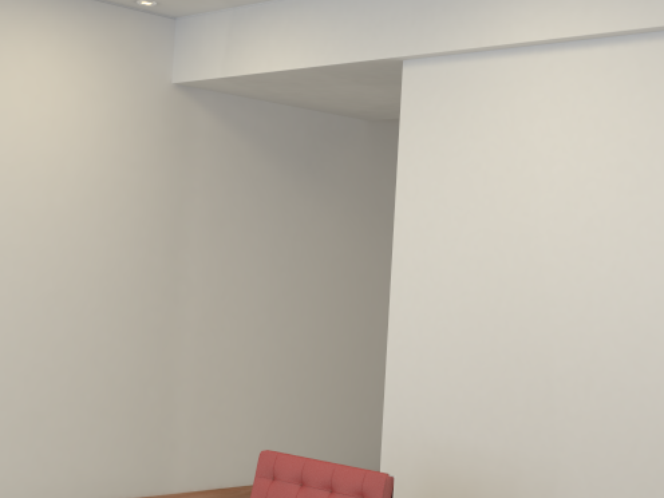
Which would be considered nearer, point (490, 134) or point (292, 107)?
point (490, 134)

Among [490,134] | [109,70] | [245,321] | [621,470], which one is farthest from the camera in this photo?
[245,321]

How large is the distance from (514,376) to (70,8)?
3494 millimetres

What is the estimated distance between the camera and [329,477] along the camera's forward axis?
4907mm

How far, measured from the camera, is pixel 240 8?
7220 mm

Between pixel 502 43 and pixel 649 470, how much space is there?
2.12m

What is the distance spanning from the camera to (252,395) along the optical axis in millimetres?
8240

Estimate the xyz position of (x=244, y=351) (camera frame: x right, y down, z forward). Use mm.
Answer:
(-605, 703, 8182)

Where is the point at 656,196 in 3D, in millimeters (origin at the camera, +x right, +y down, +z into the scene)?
(1435, -235, 5260)

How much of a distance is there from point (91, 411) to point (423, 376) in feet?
7.54

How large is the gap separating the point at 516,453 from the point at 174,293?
2.86 metres

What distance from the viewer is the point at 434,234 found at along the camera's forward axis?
6149 millimetres

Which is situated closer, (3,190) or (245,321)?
(3,190)

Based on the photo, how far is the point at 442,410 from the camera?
6.05m

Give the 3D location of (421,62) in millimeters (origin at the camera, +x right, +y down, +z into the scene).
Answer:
(473, -993, 6275)

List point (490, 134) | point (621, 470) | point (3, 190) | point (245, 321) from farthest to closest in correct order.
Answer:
1. point (245, 321)
2. point (3, 190)
3. point (490, 134)
4. point (621, 470)

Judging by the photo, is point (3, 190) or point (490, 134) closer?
point (490, 134)

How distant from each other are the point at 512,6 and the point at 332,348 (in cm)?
369

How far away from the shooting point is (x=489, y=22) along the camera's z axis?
19.2ft

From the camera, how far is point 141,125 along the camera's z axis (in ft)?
24.6

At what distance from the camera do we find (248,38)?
715cm

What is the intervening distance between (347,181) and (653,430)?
4069mm

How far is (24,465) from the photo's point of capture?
6995mm
